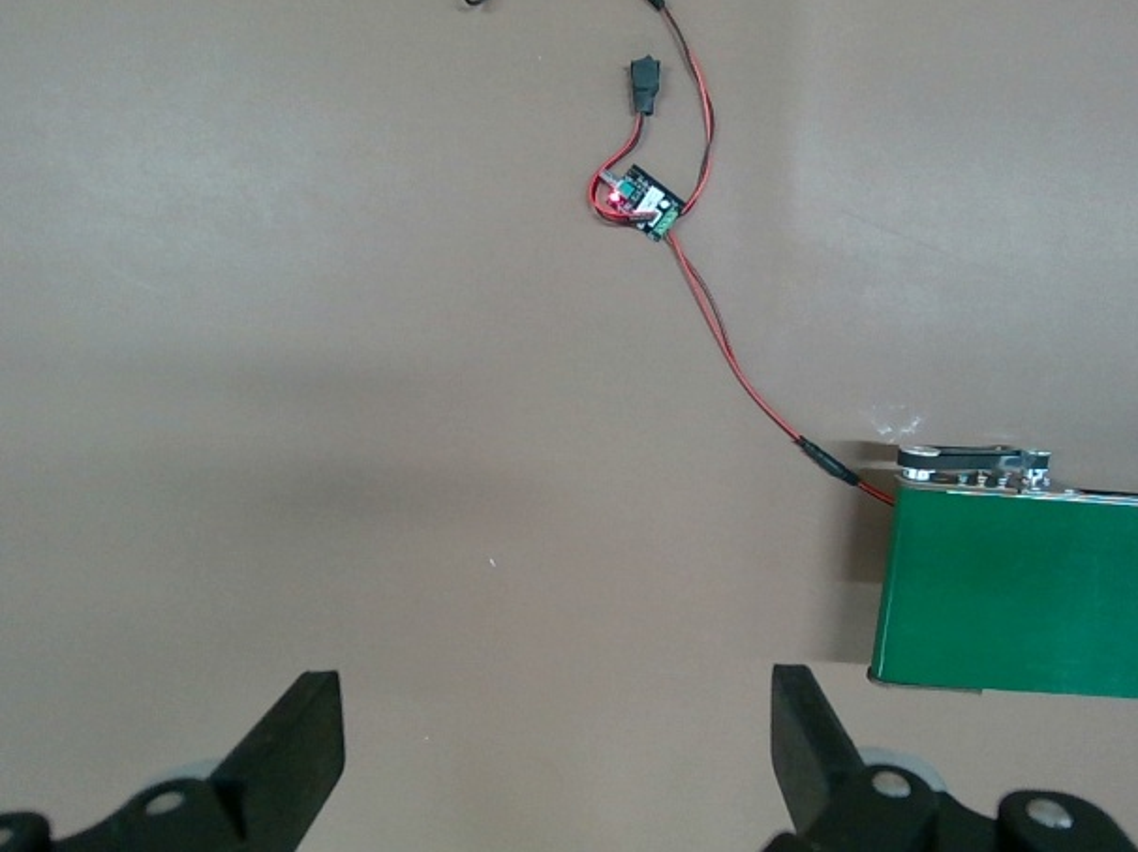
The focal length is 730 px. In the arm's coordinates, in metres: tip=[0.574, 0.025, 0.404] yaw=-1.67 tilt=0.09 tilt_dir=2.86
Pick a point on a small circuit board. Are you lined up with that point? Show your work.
Small circuit board: at (645, 196)
Where the gripper would land: (602, 394)
Gap right in the picture ≈ 0.035 m
Gap up in the picture ≈ 0.148 m
Picture right, in the arm's axes = (cos(yaw), sin(yaw)) = (cos(-1.67), sin(-1.67)) = (-0.099, -0.995)
Picture up, in the arm's axes = (-sin(yaw), cos(yaw)) = (0.995, -0.099)
Move = gap right × picture right + gap up × picture up = 0.035 × (-0.099, -0.995) + 0.148 × (0.995, -0.099) = (0.144, -0.049) m
Target = tip + move = (0.574, 0.025) + (0.144, -0.049) = (0.718, -0.024) m
Distance to move = √(0.144² + (-0.049)²) = 0.152 m
Lined up (within 0.02 m)? 0.152 ≥ 0.02, so no
